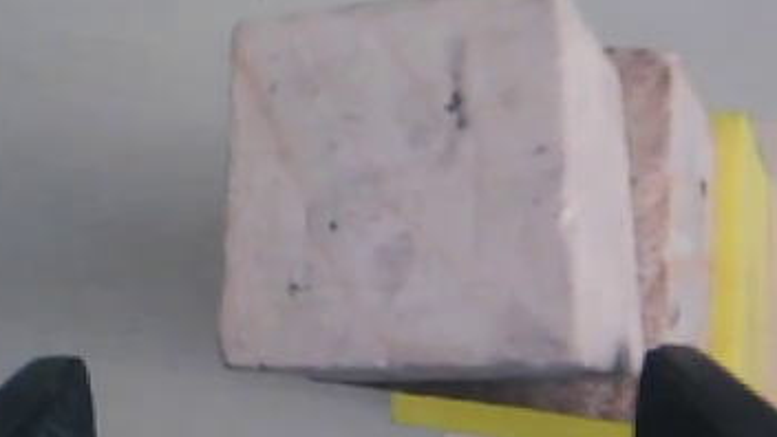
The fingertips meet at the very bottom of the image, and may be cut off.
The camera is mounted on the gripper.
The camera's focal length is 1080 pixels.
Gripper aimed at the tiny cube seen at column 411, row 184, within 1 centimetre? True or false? False.
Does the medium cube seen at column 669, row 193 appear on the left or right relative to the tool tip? Right.
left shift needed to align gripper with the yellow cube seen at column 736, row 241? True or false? False.
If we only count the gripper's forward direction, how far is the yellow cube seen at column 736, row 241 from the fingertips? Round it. 7 centimetres.
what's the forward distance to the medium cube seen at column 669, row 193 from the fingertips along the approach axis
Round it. 3 centimetres.
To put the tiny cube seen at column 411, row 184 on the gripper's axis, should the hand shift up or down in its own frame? Up.
